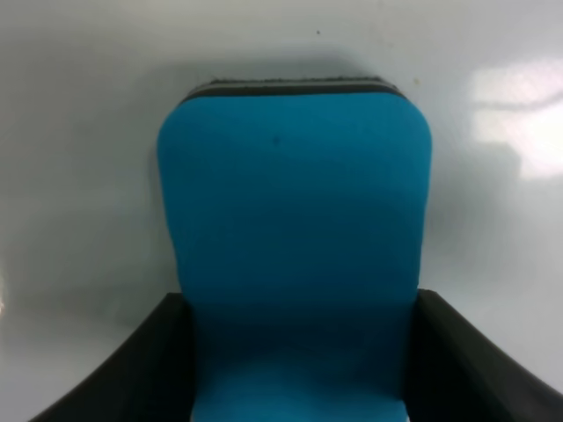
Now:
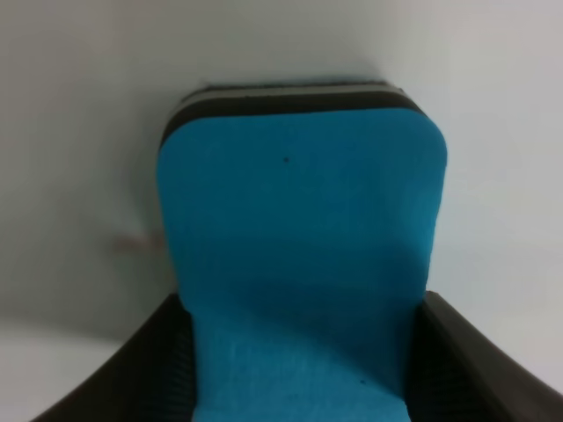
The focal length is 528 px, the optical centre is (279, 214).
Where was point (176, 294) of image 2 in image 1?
on the gripper
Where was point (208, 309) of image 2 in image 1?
moved
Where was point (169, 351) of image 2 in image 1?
on the gripper
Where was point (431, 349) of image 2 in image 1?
on the gripper
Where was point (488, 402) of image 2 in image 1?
on the gripper
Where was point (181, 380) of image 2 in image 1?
on the gripper
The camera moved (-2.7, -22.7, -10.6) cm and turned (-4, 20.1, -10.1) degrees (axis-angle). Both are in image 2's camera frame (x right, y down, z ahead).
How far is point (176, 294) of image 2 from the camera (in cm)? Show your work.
In image 1: it moves with the camera, so can't triangulate
Estimated depth ≈ 11.5 cm
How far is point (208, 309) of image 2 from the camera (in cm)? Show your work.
In image 1: it moved, so can't triangulate
Estimated depth ≈ 10.5 cm
